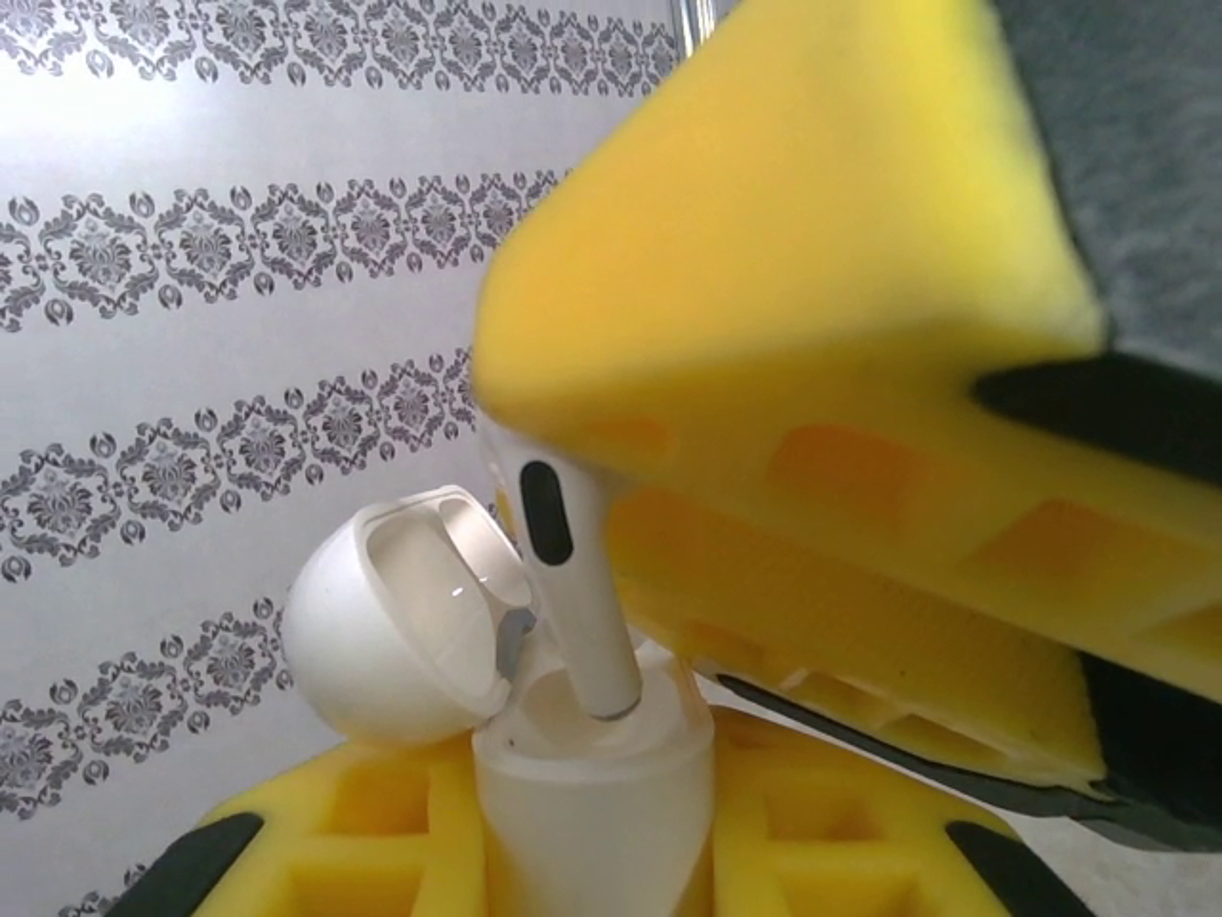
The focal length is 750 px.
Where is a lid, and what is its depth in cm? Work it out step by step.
Position in the image: (396, 610)
Edges: (378, 504), (437, 739)
Apparent size = √((437 - 378)² + (739 - 504)²) = 242 px
Actual size ≈ 2.5 cm
Depth = focal length × actual size / apparent size = 750 × 2.5 / 242 = 7.7 cm
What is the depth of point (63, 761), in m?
0.44
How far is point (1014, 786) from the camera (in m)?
0.08
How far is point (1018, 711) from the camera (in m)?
0.07
